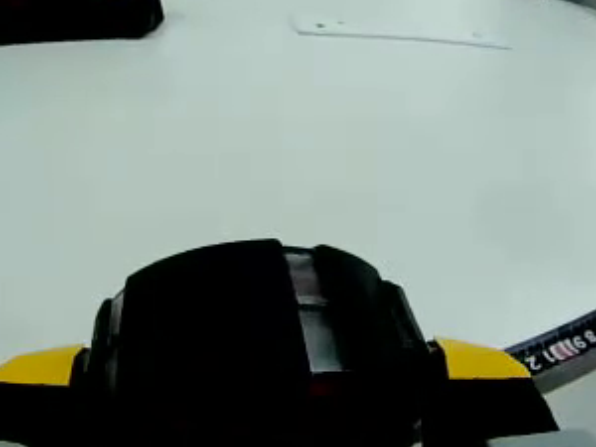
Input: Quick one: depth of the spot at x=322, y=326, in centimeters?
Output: 7.6 cm
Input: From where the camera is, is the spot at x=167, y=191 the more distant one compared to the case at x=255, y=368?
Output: yep
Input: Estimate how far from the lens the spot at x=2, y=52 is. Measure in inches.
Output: 13.8 in
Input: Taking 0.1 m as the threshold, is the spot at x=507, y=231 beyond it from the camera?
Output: yep
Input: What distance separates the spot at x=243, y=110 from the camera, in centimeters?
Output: 30.0 cm
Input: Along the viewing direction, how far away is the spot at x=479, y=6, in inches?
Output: 26.8 in
